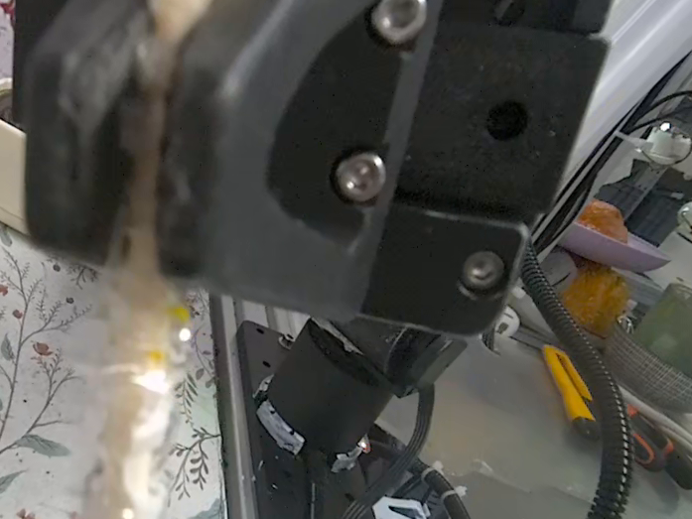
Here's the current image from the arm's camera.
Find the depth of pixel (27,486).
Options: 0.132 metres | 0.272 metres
0.272 metres
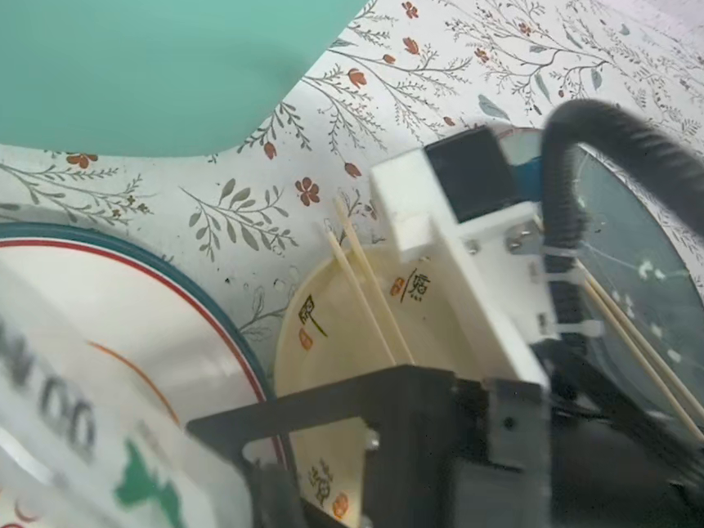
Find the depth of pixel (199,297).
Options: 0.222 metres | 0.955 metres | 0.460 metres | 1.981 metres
0.222 metres
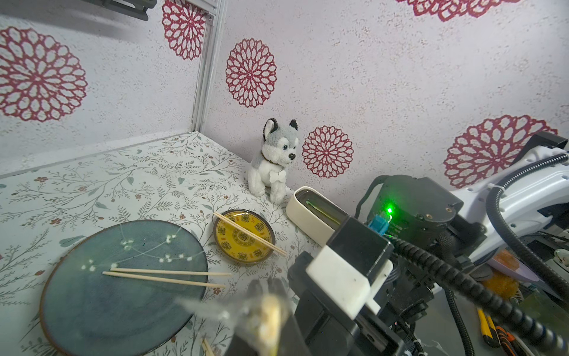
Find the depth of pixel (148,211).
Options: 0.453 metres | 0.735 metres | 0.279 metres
0.453 metres
